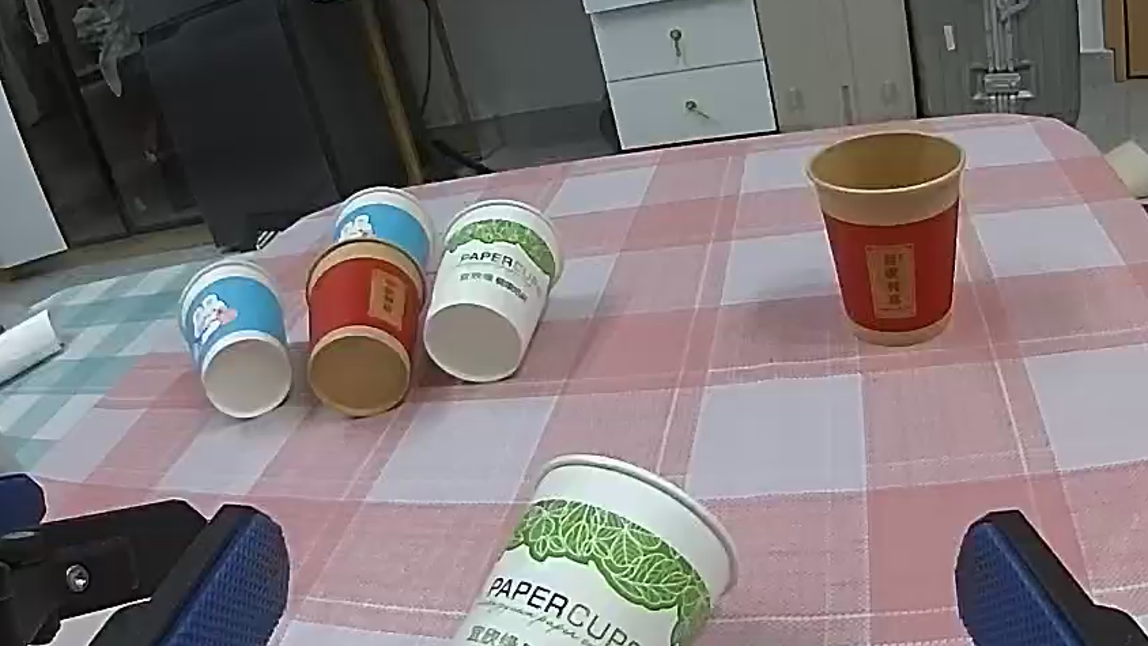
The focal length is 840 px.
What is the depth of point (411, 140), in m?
2.233
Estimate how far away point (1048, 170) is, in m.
0.515
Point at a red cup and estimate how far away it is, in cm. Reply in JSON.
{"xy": [898, 235], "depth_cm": 35.3}
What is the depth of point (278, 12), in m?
1.829
